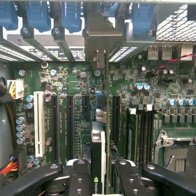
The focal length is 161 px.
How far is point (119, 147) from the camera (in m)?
0.224
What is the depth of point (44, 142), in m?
0.217
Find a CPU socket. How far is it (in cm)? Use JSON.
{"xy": [181, 156], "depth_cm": 22.7}
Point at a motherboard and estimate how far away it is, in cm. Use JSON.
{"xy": [74, 81], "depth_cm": 21.6}
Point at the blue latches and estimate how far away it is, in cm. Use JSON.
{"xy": [37, 14], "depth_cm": 8.9}
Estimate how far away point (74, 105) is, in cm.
21.8
